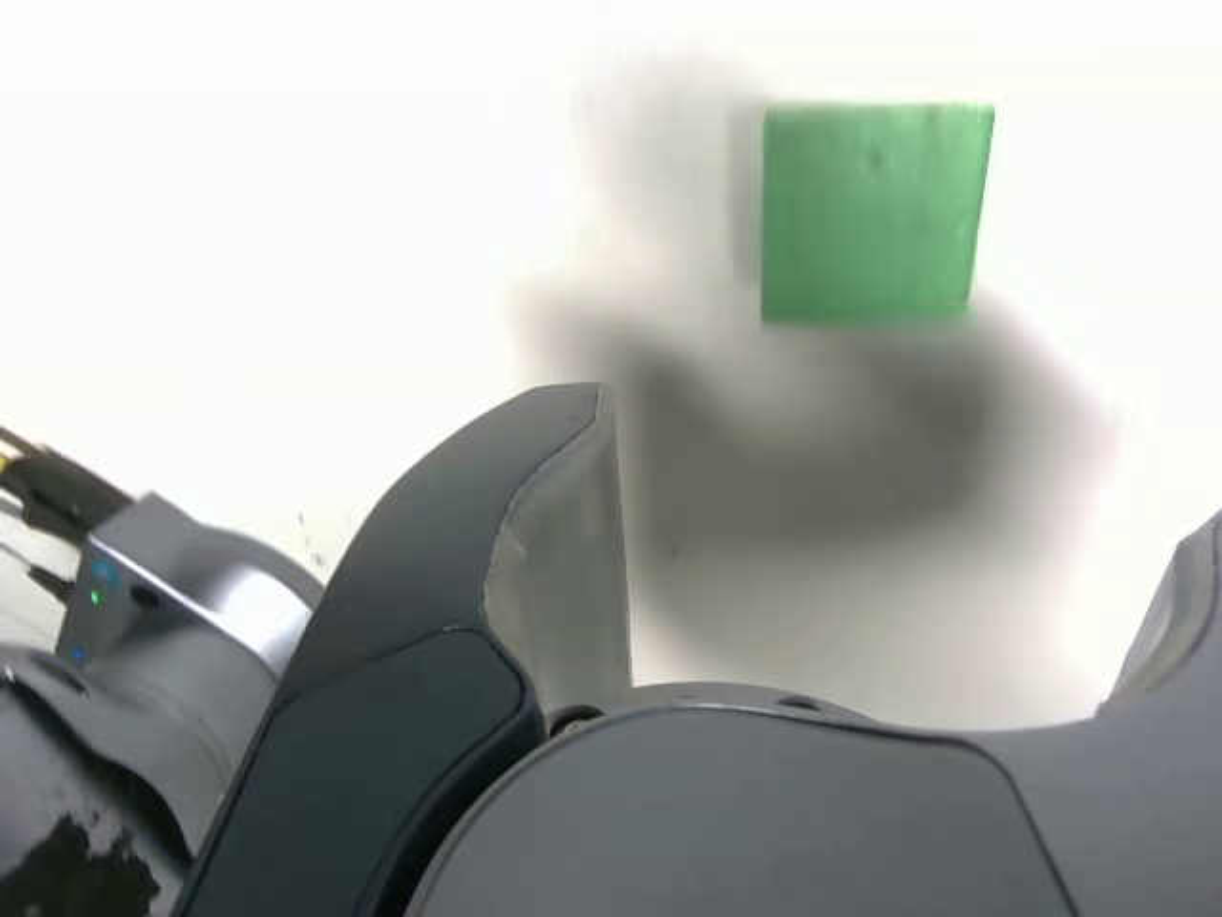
In camera coordinates, the green cube at pixel (871, 186) has a depth of 17.2 cm.
In reality, the green cube at pixel (871, 186) is 4.9 cm wide.
